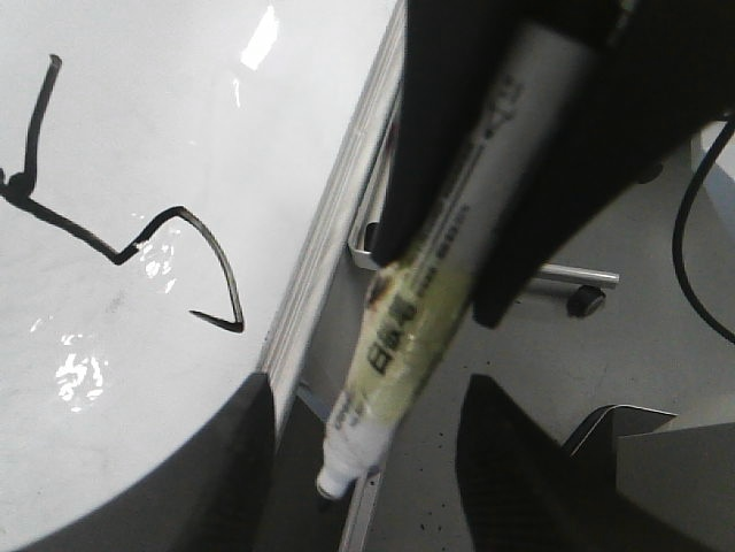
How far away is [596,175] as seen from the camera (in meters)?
0.09

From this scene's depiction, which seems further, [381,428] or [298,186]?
[298,186]

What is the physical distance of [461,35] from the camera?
0.09m

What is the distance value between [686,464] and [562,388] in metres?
0.45

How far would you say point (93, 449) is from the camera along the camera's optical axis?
19.5 cm

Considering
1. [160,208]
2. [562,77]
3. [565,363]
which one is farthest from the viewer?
[565,363]

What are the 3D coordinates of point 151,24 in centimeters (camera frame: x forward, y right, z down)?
(23.6, -9.0, -9.4)

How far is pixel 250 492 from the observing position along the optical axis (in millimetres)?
94

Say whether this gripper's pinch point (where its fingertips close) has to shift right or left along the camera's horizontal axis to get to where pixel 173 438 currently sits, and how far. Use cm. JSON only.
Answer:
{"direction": "left", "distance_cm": 7.1}

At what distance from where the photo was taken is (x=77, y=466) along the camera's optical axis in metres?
0.19

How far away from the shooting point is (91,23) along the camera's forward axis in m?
0.22

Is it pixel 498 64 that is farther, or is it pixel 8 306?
pixel 8 306

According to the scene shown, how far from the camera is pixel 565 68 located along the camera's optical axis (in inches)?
3.37

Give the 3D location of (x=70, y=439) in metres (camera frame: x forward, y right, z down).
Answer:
(0.192, -0.100, 0.063)

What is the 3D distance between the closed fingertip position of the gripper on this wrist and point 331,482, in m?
0.04

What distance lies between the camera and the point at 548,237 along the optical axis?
100mm

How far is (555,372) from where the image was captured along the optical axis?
1110mm

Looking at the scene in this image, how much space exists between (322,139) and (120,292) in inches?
4.90

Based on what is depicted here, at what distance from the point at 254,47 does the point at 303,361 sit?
0.484ft

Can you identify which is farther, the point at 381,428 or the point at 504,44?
the point at 381,428

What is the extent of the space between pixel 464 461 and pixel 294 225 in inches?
6.75

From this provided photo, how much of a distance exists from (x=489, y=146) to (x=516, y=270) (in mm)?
25

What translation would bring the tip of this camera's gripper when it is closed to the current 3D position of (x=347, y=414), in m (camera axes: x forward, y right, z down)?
(0.018, -0.005, 0.005)

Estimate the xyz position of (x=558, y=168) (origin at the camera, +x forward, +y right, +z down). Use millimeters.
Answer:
(93, 31, -14)

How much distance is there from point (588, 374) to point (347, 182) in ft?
3.19

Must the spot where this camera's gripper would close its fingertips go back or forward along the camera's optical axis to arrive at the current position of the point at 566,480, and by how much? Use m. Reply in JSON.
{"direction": "back", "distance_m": 0.039}

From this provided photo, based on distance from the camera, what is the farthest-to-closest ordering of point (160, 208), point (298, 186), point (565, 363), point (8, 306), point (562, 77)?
point (565, 363) > point (298, 186) > point (160, 208) > point (8, 306) > point (562, 77)
